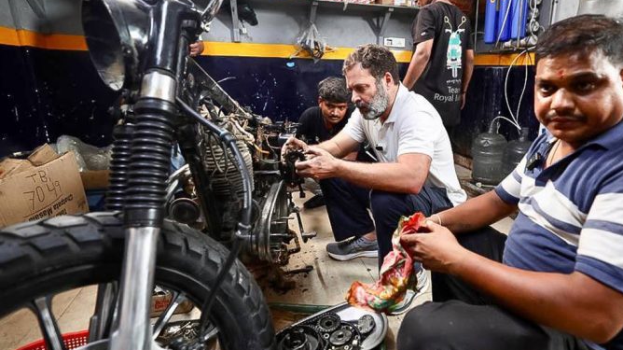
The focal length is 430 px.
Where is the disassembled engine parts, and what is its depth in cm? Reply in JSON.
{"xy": [327, 339], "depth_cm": 147.9}
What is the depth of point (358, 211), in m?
2.11
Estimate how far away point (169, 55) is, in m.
0.94
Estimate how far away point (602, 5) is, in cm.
242.5
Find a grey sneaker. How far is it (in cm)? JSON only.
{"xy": [353, 248], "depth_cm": 220.0}
